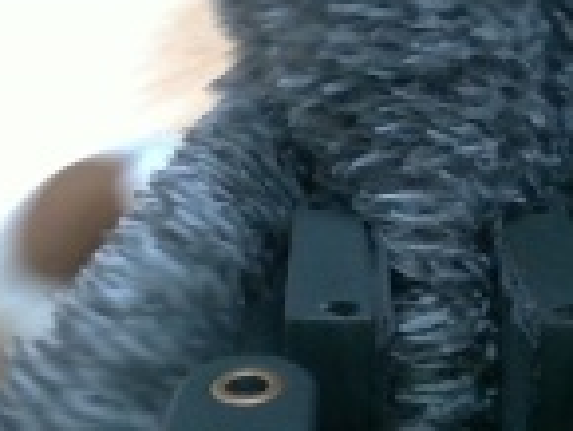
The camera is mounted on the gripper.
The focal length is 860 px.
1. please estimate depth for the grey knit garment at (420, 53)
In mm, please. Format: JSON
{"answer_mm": 104}
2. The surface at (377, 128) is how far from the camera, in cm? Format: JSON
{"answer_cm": 10.5}
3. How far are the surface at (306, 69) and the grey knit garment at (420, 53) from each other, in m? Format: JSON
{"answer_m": 0.014}
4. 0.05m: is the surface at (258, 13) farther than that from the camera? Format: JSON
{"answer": true}
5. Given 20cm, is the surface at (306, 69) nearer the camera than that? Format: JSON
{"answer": true}
